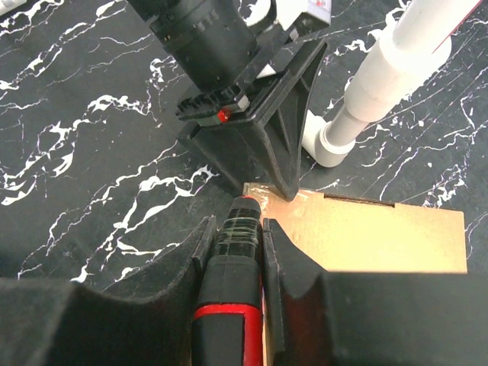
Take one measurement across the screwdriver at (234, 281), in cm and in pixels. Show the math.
Actual span ≈ 1.8 cm
Edges: (202, 281), (260, 281)
Span in pixels = 260 - 202 = 58 px
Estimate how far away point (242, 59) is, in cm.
22.2
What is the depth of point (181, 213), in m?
0.32
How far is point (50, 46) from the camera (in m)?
0.37
